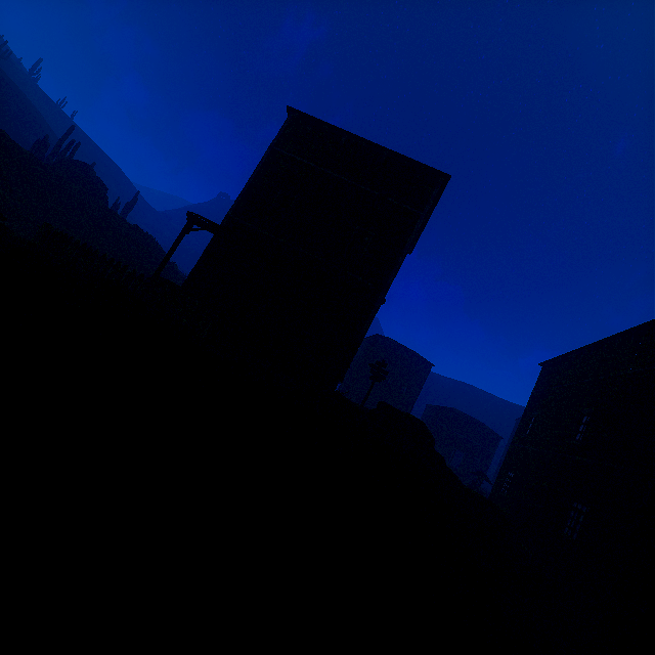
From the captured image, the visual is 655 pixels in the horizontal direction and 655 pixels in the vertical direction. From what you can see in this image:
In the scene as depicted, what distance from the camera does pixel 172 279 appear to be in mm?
32562

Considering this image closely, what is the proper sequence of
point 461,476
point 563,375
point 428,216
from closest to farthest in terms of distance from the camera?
1. point 428,216
2. point 563,375
3. point 461,476

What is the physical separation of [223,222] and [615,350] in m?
19.2

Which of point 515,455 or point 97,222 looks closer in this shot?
point 515,455

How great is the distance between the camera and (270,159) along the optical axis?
15.6 m

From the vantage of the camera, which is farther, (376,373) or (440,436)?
(440,436)

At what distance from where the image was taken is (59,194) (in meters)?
24.8

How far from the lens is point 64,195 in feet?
82.8

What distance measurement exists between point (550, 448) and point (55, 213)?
34.8 metres

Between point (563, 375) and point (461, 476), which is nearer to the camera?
point (563, 375)

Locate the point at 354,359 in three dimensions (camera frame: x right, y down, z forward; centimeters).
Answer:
(395, 469, 4769)

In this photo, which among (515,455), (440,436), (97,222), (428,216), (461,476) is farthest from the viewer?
(440,436)

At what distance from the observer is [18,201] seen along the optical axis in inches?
828

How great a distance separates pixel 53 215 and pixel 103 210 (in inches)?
237

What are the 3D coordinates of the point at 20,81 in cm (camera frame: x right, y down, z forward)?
(-5499, -4415, 5875)

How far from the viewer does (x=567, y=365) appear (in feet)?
64.1

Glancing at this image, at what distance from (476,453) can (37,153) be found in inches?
2325

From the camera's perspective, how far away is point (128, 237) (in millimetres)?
28812

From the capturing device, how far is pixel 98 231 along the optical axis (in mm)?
26047

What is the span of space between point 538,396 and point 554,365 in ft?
7.36

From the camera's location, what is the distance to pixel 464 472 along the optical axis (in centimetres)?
4119

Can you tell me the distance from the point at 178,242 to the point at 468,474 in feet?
140

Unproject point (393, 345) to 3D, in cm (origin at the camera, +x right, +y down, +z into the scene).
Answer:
(835, 227, 4144)
